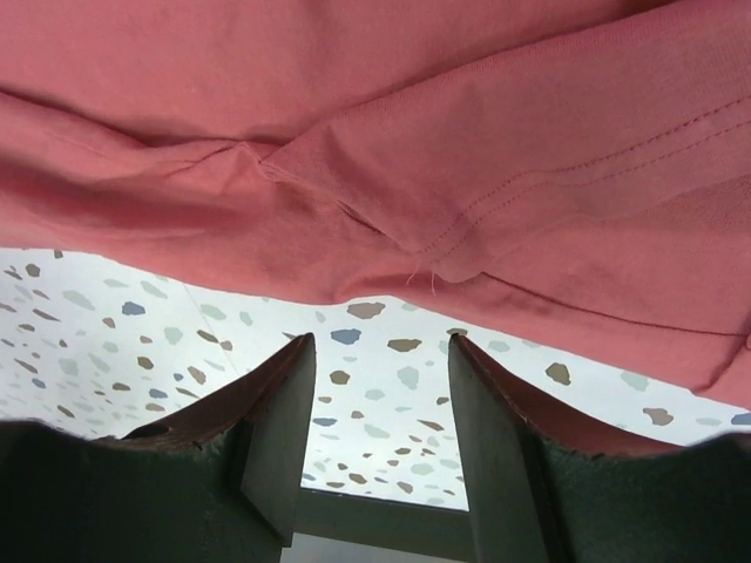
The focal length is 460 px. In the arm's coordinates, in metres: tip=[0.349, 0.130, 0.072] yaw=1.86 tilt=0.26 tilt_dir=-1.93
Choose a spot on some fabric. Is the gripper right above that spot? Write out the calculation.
Fabric: pixel (525, 169)
Spot straight below the gripper: (405, 258)
Gap right in the image ≈ 0.037 m
Gap up in the image ≈ 0.044 m
Image right, in the arm's axes = (cos(yaw), sin(yaw)) = (cos(1.86), sin(1.86)) = (-0.285, 0.958)
Image up, in the arm's axes = (-sin(yaw), cos(yaw)) = (-0.958, -0.285)
Move = gap right × image right + gap up × image up = 0.037 × (-0.285, 0.958) + 0.044 × (-0.958, -0.285) = (-0.053, 0.023) m
New position = tip + move = (0.349, 0.130) + (-0.053, 0.023) = (0.296, 0.153) m
Distance to move = √((-0.053)² + 0.023²) = 0.058 m
Lined up (within 0.02 m)? 0.058 ≥ 0.02, so no
